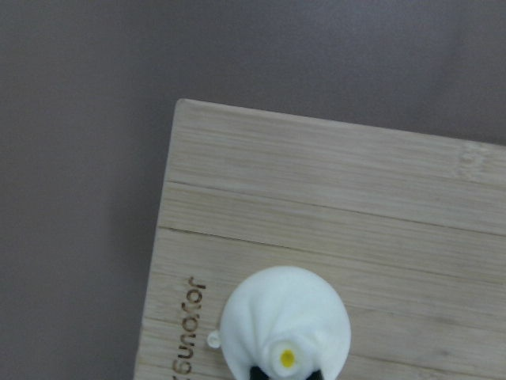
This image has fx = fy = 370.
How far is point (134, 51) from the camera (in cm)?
19.5
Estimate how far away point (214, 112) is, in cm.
18.1
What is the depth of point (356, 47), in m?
0.190
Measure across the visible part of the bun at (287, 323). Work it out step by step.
Physical size ≈ 5.7 cm
Edges: (220, 323), (349, 323)
Size in pixels = 349 − 220 = 129 px
